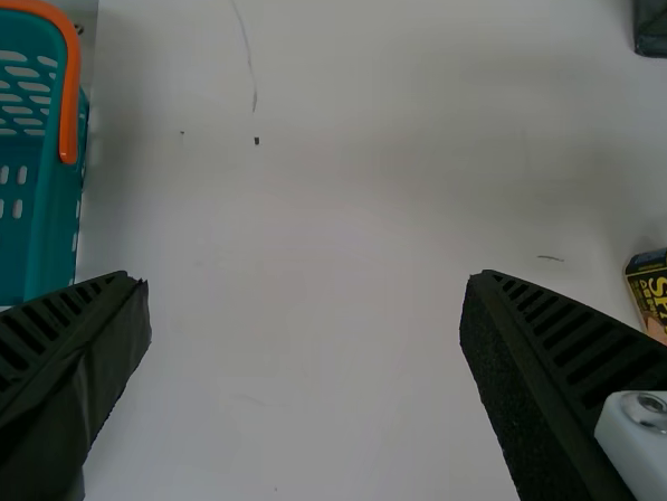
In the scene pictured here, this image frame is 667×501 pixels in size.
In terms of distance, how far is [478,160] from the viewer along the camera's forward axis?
36.6 centimetres

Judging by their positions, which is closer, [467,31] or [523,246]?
[523,246]

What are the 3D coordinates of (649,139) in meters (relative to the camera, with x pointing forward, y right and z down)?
(0.388, 0.287, -0.101)

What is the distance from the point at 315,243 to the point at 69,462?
265mm

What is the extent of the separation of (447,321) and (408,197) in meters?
0.10

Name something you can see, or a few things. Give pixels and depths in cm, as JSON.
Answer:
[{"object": "tin", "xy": [659, 299], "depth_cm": 32.3}]

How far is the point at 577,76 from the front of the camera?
0.39 metres

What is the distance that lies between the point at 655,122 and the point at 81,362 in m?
0.48

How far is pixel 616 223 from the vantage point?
368 mm

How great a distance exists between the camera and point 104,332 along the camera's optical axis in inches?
3.38

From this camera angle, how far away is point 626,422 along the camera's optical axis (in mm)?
62

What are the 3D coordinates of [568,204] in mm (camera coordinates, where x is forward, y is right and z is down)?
(367, 200, -39)

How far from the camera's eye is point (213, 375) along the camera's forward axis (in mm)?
308

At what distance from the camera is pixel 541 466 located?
0.07m

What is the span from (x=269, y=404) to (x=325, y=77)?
0.860 feet

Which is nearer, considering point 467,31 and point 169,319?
point 169,319

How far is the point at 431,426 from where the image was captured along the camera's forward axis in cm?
31.8
